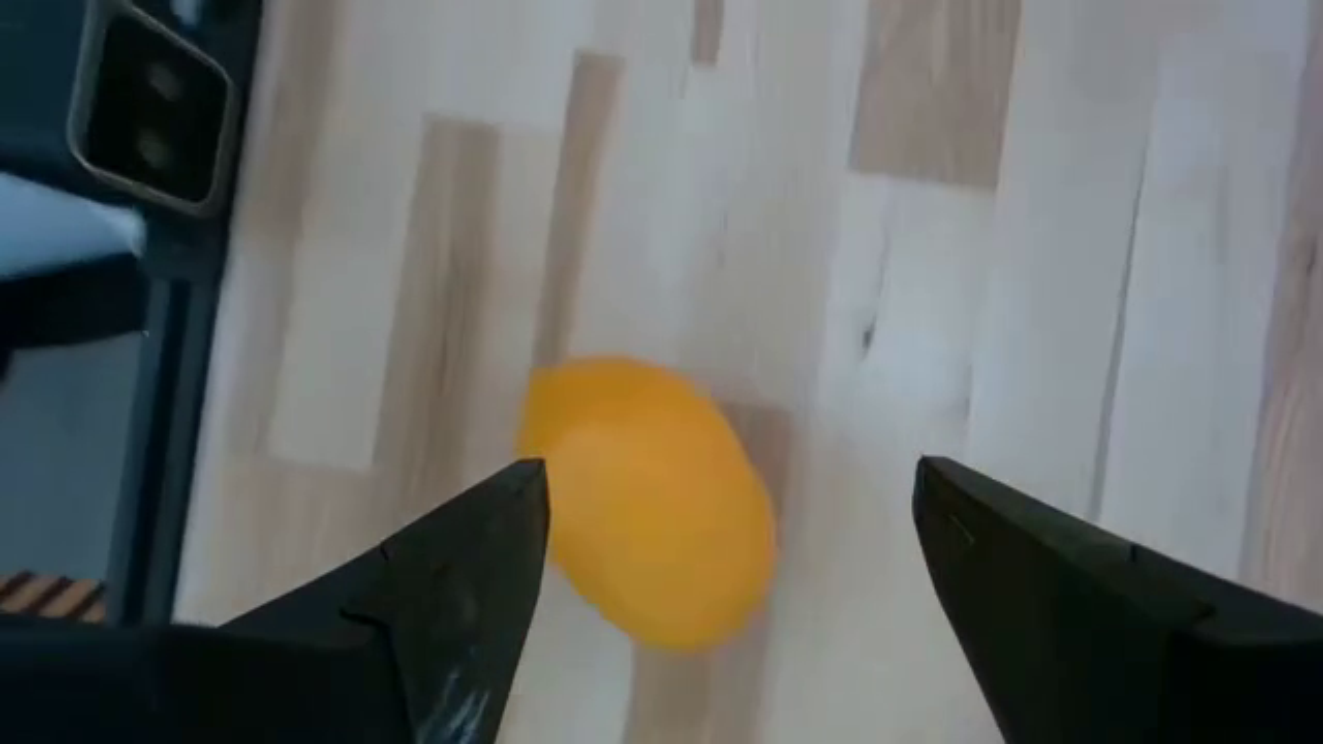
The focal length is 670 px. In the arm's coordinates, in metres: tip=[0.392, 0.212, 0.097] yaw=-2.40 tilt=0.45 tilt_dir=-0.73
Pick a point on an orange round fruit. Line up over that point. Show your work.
Orange round fruit: pixel (652, 497)
Spot straight below the gripper: (725, 473)
Offset right in the image: about -0.017 m
Offset up in the image: about -0.006 m
Image right, in the arm's axes = (cos(yaw), sin(yaw)) = (cos(-2.40), sin(-2.40)) = (-0.737, -0.675)
Image up, in the arm's axes = (-sin(yaw), cos(yaw)) = (0.675, -0.737)
Move = offset right * image right + offset up * image up = -0.017 * (-0.737, -0.675) + (-0.006) * (0.675, -0.737) = (0.008, 0.016) m
Goal = tip + move = (0.392, 0.212) + (0.008, 0.016) = (0.400, 0.228) m
Length of the move = sqrt(0.008^2 + 0.016^2) = 0.018 m
Already lined up (within 0.02 m)? 0.018 < 0.02, so yes
